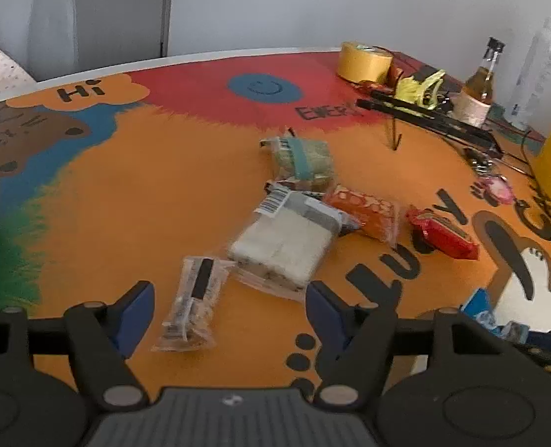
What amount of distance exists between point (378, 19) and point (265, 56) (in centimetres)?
53.0

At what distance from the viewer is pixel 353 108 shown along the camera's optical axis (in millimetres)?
444

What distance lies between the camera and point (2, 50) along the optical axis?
66.8cm

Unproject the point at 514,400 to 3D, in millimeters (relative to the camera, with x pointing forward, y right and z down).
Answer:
(54, 47, 35)

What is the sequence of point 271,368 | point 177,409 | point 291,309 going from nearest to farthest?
point 177,409 → point 271,368 → point 291,309

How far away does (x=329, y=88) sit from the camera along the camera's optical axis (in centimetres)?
47.9

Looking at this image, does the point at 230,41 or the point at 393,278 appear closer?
the point at 393,278

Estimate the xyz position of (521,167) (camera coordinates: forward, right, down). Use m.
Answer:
(0.447, 0.361, -0.073)

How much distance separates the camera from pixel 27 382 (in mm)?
54

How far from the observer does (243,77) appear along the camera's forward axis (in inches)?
17.79

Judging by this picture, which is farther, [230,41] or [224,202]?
[230,41]

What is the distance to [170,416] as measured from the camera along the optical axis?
0.055 meters

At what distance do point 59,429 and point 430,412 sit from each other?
6.3cm

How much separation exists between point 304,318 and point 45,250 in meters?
0.165

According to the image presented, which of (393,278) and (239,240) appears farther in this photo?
(393,278)

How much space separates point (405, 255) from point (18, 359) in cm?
25.5

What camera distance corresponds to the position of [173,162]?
29.1cm

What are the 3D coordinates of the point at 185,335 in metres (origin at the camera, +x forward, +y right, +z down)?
(0.165, -0.041, 0.053)

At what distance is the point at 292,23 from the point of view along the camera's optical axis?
1104mm

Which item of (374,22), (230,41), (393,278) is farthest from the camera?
(230,41)

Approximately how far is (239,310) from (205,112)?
0.231 m

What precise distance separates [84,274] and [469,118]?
0.517 metres

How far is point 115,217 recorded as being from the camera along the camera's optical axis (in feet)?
0.772
